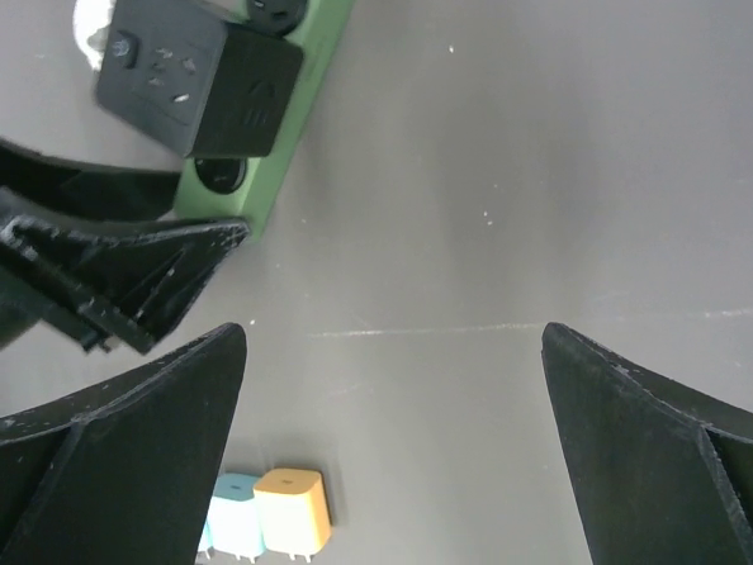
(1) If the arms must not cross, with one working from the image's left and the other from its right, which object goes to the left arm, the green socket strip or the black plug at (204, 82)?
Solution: the black plug
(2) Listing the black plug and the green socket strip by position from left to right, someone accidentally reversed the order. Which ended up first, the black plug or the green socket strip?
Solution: the green socket strip
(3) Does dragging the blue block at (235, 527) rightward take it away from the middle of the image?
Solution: no
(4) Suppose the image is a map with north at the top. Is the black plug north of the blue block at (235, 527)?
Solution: yes
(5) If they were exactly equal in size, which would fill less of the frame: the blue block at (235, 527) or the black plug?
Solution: the blue block
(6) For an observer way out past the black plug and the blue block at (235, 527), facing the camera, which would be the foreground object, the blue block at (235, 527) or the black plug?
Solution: the blue block
